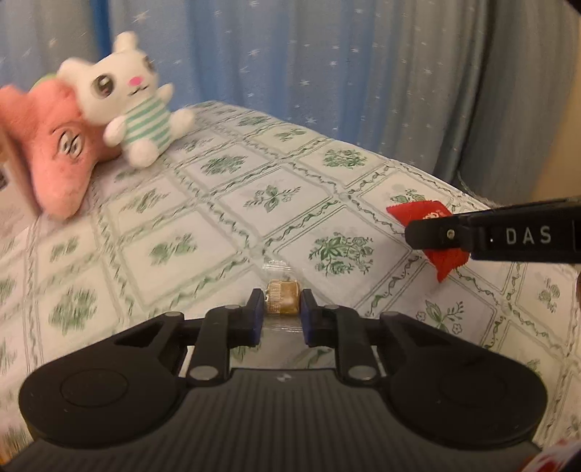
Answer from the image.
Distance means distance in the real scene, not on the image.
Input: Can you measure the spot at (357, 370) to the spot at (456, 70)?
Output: 1.080 m
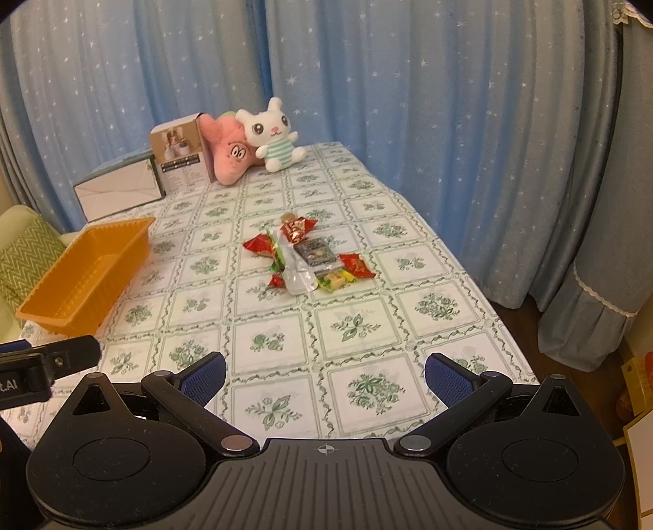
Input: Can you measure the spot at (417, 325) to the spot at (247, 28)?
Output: 0.893 m
